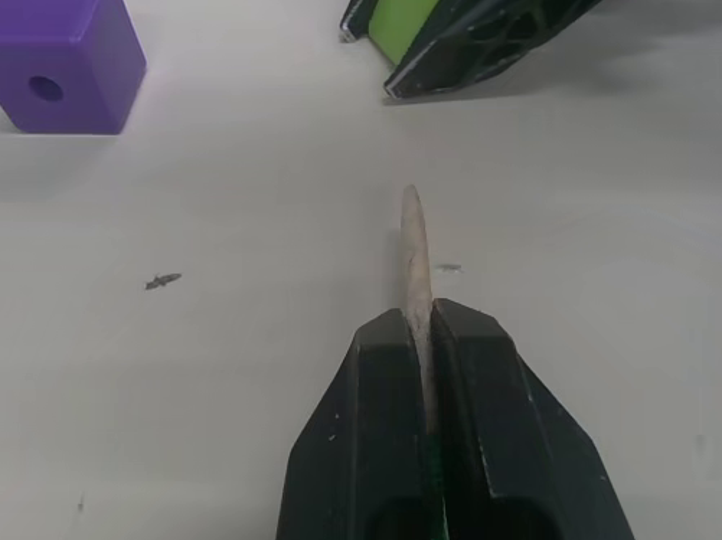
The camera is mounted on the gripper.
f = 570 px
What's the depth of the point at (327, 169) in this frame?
14.1 centimeters

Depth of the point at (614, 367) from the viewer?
11.0 centimeters

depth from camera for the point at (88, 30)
13.1 centimeters

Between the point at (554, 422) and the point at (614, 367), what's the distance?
5.0 centimeters

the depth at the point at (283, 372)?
11.1 centimeters

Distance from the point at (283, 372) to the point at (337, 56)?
10.1 centimeters

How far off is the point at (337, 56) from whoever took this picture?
16.8 centimeters

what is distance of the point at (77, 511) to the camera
9.7 centimeters

